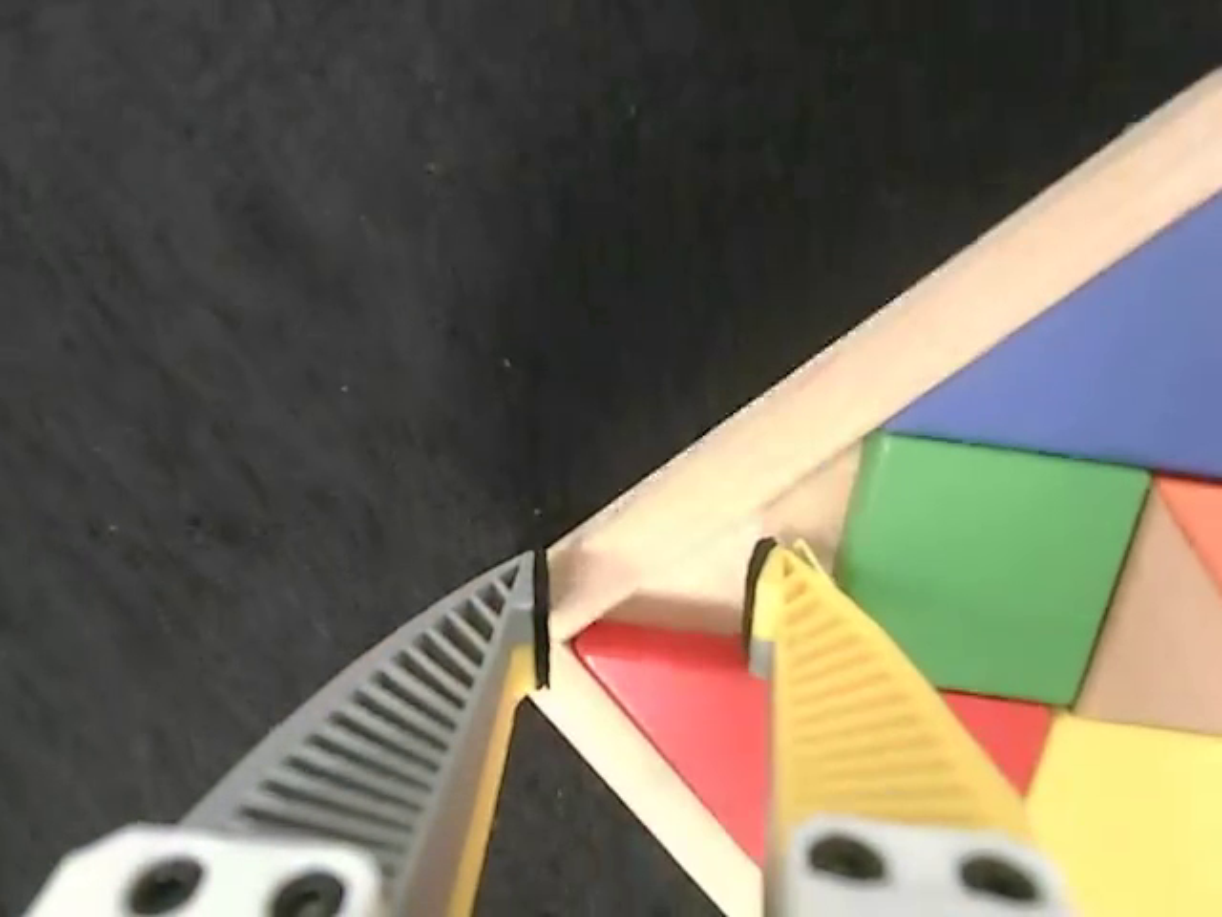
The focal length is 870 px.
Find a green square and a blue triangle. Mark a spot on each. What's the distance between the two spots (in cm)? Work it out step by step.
Green square: at (982, 553), depth ≈ 11.4 cm
Blue triangle: at (1114, 377), depth ≈ 10.7 cm
Difference across the image ≈ 2.6 cm
Depth difference = 11.4 - 10.7 = 0.7 cm
Straight-line distance = √(difference across the image² + depth difference²) = √(2.6² + 0.7²) = 2.7 cm
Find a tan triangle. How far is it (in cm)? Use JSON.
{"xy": [1156, 673], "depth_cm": 11.8}
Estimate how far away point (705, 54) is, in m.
0.103
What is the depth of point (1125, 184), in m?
0.100
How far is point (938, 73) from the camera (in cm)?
10.2
